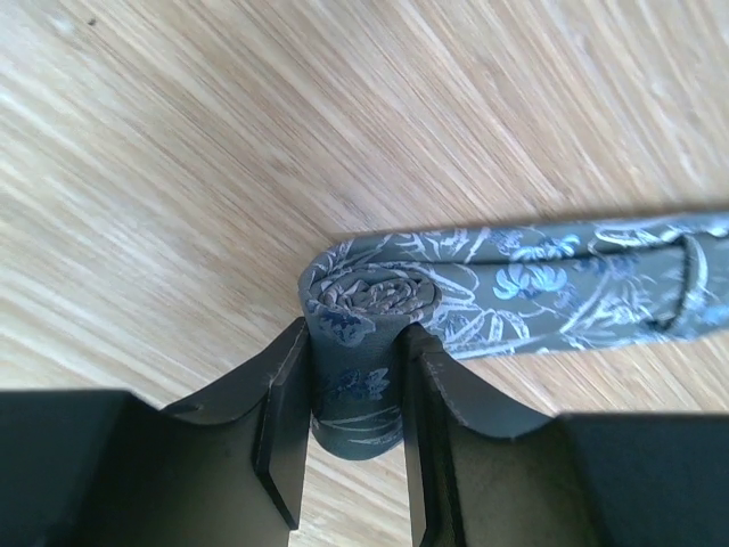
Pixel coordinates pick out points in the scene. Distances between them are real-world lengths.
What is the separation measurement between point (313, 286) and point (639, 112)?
14.7 centimetres

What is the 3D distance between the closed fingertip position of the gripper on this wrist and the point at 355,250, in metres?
0.026

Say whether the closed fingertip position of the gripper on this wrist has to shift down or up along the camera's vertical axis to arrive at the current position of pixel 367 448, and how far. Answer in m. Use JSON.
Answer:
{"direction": "down", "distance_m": 0.034}

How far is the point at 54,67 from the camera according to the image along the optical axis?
12.1 centimetres

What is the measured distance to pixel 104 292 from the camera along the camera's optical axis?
14.3cm

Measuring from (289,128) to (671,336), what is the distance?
192mm

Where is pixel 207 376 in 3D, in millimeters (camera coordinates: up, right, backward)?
(-38, -57, -161)

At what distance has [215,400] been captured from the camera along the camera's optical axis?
7.7cm

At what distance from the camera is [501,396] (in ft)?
0.276

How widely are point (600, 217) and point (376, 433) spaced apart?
13.1 centimetres

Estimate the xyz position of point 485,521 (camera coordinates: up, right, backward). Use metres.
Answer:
(-0.035, 0.017, -0.062)

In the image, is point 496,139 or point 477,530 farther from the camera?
point 496,139

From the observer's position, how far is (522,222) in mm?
177

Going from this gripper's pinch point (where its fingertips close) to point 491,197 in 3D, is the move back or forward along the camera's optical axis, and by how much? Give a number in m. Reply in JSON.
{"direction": "forward", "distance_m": 0.020}

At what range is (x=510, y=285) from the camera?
0.172 meters

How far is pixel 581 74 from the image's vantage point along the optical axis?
163 mm

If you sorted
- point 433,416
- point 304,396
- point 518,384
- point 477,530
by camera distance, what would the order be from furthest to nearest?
1. point 518,384
2. point 304,396
3. point 433,416
4. point 477,530

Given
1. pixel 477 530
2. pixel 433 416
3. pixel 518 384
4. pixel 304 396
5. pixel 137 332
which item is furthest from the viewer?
pixel 518 384

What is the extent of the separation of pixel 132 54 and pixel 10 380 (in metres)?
0.110

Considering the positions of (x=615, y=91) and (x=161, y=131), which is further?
(x=615, y=91)

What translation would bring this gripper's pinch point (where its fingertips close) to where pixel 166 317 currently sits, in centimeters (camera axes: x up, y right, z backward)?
(0.3, -6.5, -0.1)

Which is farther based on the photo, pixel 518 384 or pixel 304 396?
pixel 518 384

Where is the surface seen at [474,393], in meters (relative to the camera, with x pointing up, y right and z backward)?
(-0.023, 0.021, -0.084)

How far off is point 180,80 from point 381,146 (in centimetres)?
6.5

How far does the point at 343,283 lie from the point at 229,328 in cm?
4.9

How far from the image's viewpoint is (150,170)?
0.443 feet

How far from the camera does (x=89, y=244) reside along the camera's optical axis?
0.137 metres
